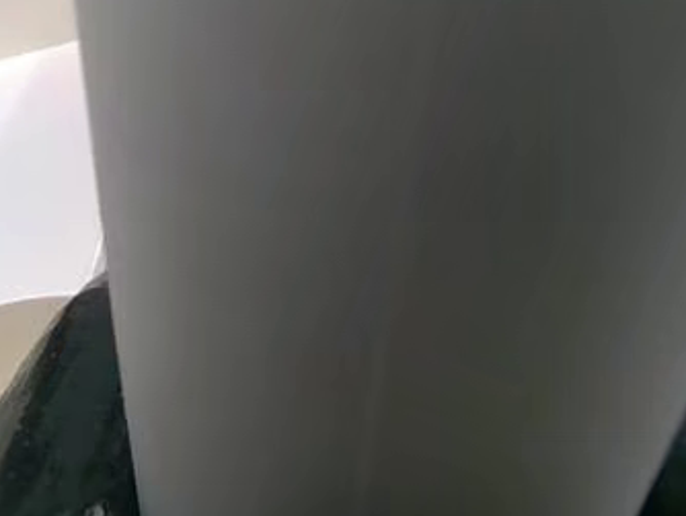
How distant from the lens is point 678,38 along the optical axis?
0.148 feet

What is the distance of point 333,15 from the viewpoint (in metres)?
0.044

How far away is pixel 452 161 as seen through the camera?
1.91 inches

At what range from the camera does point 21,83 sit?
241 mm

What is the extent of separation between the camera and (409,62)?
0.148 ft

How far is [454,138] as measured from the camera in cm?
4.8

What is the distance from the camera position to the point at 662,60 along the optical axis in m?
0.046

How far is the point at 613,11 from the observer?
1.72 inches
